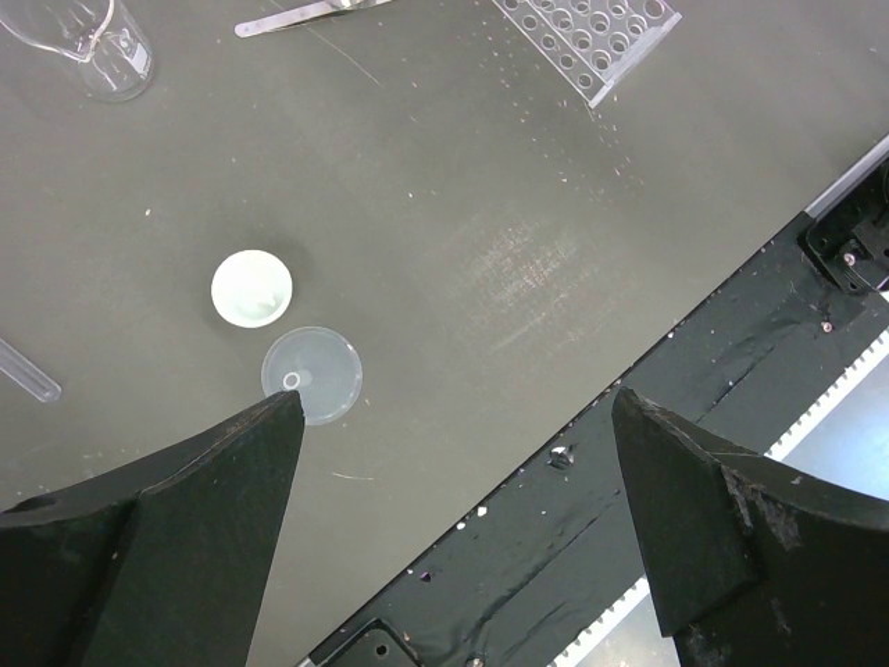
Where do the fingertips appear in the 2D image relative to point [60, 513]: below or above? The fingertips appear above point [60, 513] in the 2D image.
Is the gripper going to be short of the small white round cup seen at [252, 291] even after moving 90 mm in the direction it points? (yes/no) yes
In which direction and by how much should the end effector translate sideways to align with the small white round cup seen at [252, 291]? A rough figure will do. About 121 mm to the left, I think.
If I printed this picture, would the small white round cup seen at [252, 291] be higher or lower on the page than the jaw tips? In the picture, the small white round cup seen at [252, 291] appears higher than the jaw tips.
